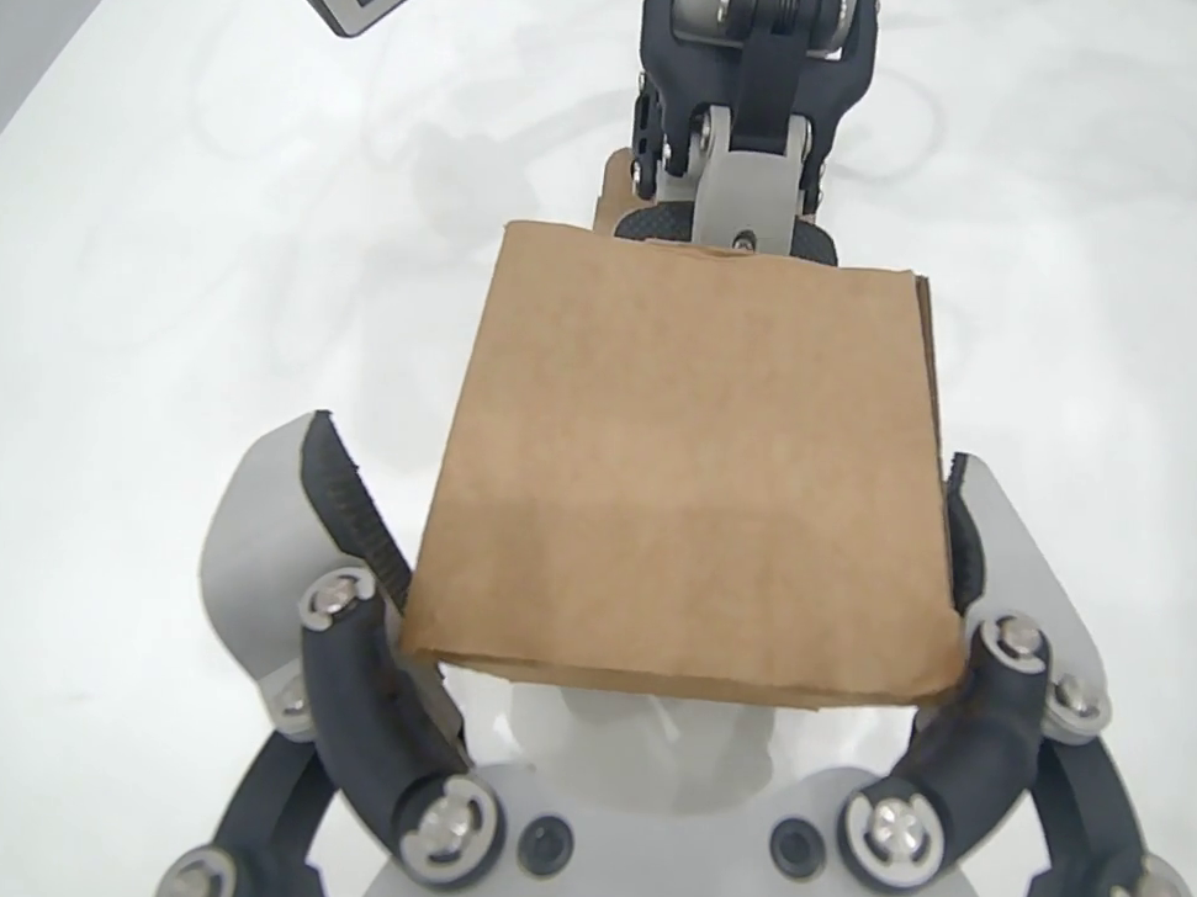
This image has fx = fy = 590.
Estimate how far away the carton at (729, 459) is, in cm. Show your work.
True span ≈ 8.4 cm
Endpoints: (461, 391), (944, 514)
Apparent span = sqrt((944 - 461)^2 + (514 - 391)^2) = 498 px
Depth = focal length * true span / apparent span = 590 * 8.4 / 498 = 10.0 cm
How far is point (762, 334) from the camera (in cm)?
10.7
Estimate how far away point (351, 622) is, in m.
0.08
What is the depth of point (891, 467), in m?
0.10
